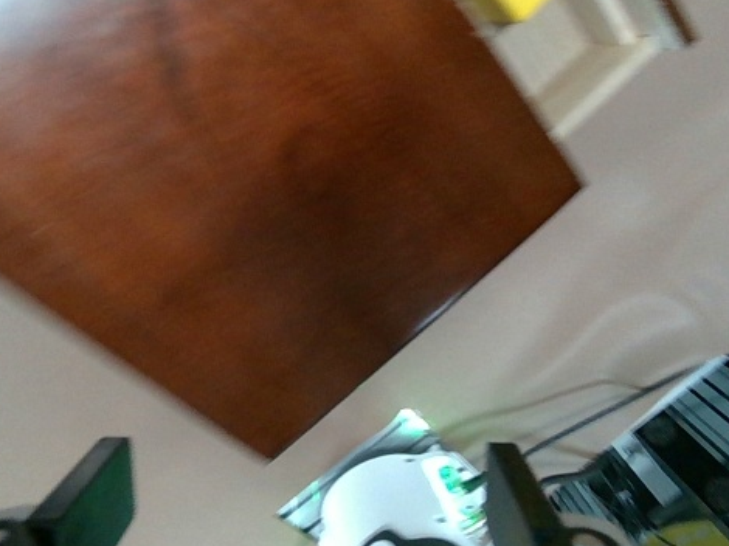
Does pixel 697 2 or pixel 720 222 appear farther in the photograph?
pixel 720 222

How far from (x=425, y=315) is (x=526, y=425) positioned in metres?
0.42

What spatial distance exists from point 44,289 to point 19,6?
0.13m

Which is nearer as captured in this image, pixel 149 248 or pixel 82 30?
pixel 82 30

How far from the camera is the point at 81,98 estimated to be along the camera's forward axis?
26.0 centimetres

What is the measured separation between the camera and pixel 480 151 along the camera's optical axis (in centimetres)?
32.5

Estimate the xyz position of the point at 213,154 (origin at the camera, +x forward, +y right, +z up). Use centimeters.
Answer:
(28.7, -7.3, 5.8)

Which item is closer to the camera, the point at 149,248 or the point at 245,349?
the point at 149,248

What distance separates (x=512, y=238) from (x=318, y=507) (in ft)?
1.52

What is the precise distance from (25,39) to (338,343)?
0.729 ft

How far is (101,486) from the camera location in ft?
0.42

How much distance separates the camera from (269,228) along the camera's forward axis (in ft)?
1.02

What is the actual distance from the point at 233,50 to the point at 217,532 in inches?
22.28

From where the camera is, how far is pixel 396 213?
0.33 m

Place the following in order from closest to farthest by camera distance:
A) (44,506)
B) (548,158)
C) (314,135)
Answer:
(44,506)
(314,135)
(548,158)

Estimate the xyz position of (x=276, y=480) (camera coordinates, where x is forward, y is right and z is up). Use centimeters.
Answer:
(65.3, -9.6, -22.5)

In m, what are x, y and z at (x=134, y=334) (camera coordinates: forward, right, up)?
(0.317, -0.124, -0.033)

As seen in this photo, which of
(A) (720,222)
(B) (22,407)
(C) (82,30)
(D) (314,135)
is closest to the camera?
(C) (82,30)

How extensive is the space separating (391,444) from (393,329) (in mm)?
338

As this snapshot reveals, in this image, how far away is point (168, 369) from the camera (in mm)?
332

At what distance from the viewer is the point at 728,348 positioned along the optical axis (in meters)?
0.76

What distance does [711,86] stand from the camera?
0.59 meters

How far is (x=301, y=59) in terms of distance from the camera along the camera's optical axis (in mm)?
278
